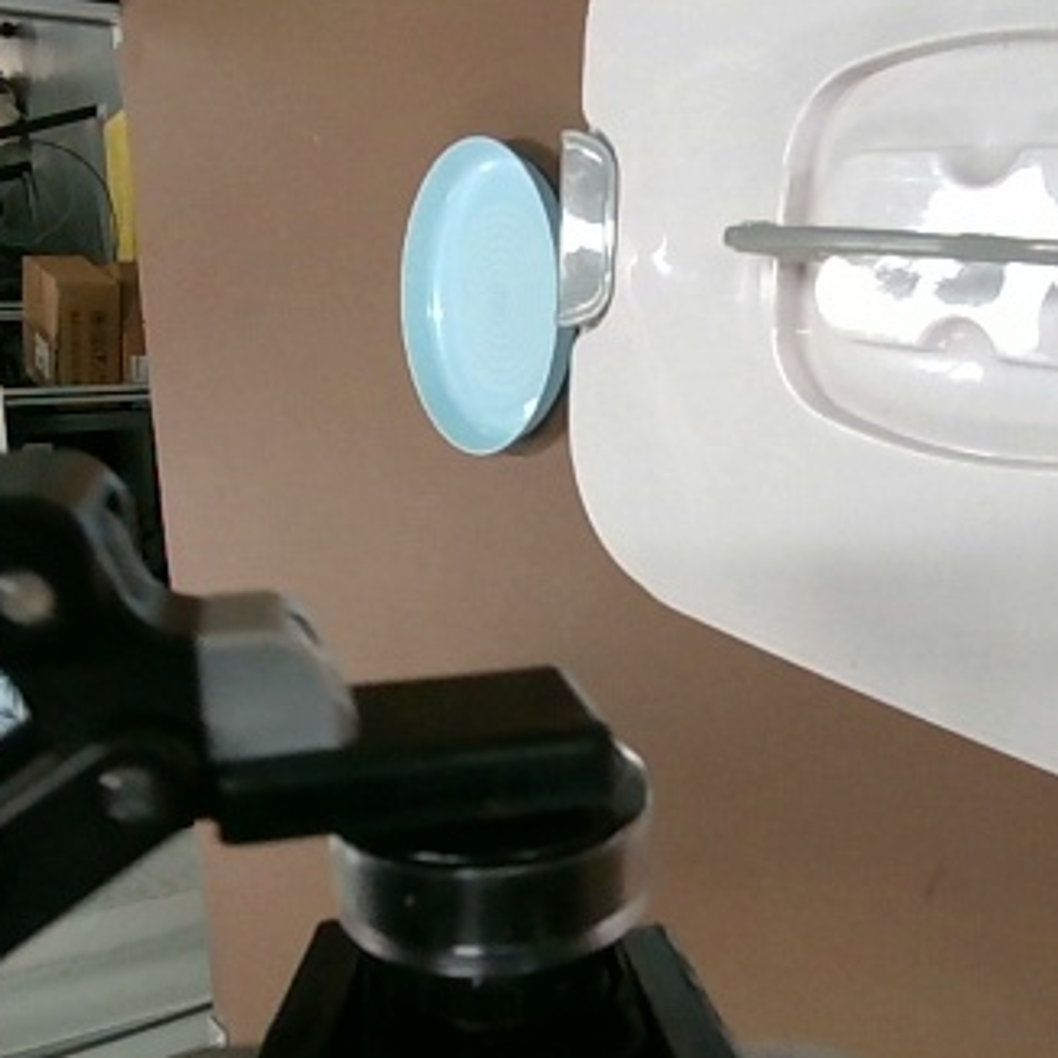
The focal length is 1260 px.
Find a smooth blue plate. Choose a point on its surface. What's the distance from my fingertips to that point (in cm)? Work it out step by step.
Where the fingertips would meet: at (501, 985), depth ≈ 16.4 cm
Smooth blue plate: at (486, 347), depth ≈ 77.3 cm
Ahead = object depth - fingertip depth = 77.3 - 16.4 = 60.9 cm
Right of the fingertips ≈ -4.9 cm
Down from the fingertips ≈ -17.2 cm
Straight-line distance = √(ahead² + right² + down²) = √(60.9² + (-4.9)² + (-17.2)²) = 63.5 cm
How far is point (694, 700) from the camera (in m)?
0.65
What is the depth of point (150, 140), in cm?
129.6
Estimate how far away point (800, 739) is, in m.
0.58
